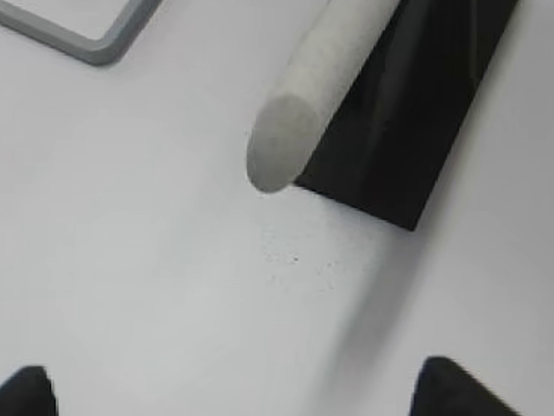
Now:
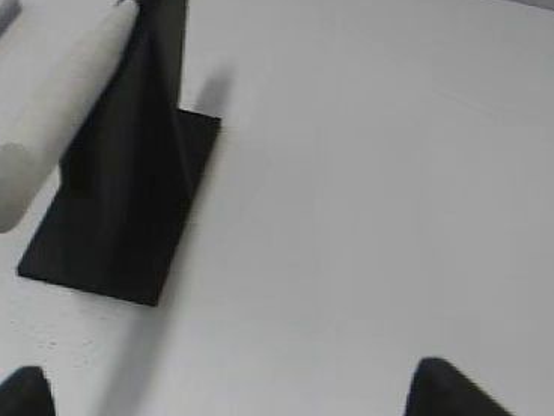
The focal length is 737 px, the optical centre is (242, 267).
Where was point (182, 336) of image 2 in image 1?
[441, 271]
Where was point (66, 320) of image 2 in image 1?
[313, 232]
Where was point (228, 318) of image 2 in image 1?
[498, 255]
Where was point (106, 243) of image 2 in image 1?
[369, 158]
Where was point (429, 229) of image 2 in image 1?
out of view
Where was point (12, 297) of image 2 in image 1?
[259, 201]
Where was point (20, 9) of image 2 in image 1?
out of view
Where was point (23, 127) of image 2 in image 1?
[303, 69]
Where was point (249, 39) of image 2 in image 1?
out of view
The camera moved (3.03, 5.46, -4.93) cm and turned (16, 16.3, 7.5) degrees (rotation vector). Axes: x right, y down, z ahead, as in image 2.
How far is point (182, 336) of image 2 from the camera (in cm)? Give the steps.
Match in image 1: (441, 271)
Lens distortion: small
Corrected for the turn = (441, 271) rotated by (-16, -16.3, -7.5) degrees = (242, 467)
Parallax in y = 467 - 336 = 131 px
Pixels from centre = 467 - 267 = 200 px
Depth = (focal length * move down - pixels from centre * move ahead) / parallax = (737 * 5.46 - 200 * (-4.93)) / 131 = (4024.02 - (-986)) / 131 = 5010.02 / 131 = 38.2 cm
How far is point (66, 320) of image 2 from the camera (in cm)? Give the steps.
Match in image 1: (313, 232)
Lens distortion: small
Corrected for the turn = (313, 232) rotated by (-16, -16.3, -7.5) degrees = (108, 448)
Parallax in y = 448 - 320 = 128 px
Pixels from centre = 448 - 267 = 181 px
Depth = (focal length * move down - pixels from centre * move ahead) / parallax = (737 * 5.46 - 181 * (-4.93)) / 128 = (4024.02 - (-892.33)) / 128 = 4916.35 / 128 = 38.4 cm
